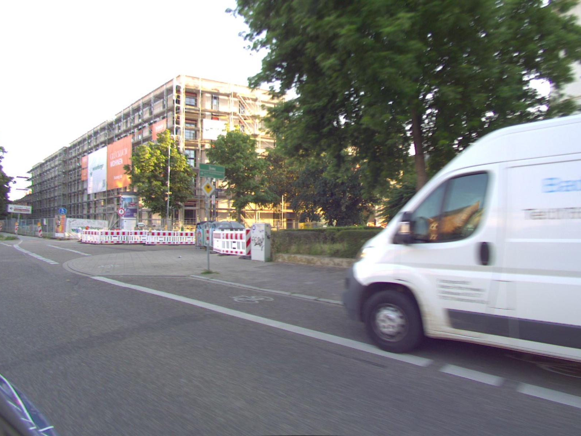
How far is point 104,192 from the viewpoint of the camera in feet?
169

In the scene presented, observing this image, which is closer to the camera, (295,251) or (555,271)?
(555,271)

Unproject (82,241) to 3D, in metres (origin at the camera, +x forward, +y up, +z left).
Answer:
(29.56, -1.82, 16.53)

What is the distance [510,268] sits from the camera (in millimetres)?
3229

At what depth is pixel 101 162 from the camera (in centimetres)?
5243

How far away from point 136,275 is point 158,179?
870 inches

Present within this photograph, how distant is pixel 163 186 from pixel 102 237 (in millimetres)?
6494

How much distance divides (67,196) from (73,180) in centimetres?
748

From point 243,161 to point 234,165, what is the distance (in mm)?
620

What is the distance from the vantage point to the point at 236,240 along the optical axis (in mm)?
15372

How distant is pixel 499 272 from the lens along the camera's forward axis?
3.26 metres

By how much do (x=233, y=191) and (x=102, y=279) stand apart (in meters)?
14.3

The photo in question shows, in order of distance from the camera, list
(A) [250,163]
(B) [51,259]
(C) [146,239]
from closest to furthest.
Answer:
(B) [51,259], (A) [250,163], (C) [146,239]

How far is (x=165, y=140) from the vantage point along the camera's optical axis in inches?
1274

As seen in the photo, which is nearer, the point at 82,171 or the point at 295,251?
the point at 295,251

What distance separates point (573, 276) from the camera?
2916 millimetres

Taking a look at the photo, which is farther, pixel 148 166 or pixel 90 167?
pixel 90 167

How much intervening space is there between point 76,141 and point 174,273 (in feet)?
215

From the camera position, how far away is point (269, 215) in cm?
4169

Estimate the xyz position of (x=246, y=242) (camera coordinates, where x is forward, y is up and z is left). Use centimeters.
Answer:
(1469, -94, 178)

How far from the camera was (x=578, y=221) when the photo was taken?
2.91 meters

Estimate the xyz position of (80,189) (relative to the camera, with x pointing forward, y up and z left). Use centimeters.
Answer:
(6473, 481, 3667)

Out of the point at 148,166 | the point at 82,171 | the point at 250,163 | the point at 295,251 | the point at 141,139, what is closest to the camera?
the point at 295,251
